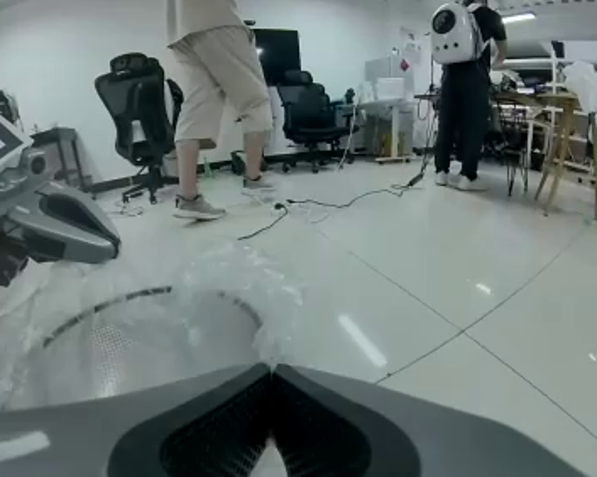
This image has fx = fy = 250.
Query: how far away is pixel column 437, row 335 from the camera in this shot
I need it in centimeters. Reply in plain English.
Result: From the lens, pixel column 437, row 335 is about 51.0 centimeters away.
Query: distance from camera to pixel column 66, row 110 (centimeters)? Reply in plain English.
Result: From the lens, pixel column 66, row 110 is about 219.2 centimeters away.
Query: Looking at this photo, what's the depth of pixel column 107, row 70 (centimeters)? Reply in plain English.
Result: From where the picture was taken, pixel column 107, row 70 is about 223.3 centimeters away.
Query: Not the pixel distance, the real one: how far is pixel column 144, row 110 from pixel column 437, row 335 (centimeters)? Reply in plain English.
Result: Going straight from pixel column 144, row 110 to pixel column 437, row 335 covers 206.6 centimeters.
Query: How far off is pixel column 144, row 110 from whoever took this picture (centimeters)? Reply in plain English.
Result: Pixel column 144, row 110 sits 153.5 centimeters from the camera.
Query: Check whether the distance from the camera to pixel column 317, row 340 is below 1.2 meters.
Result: yep
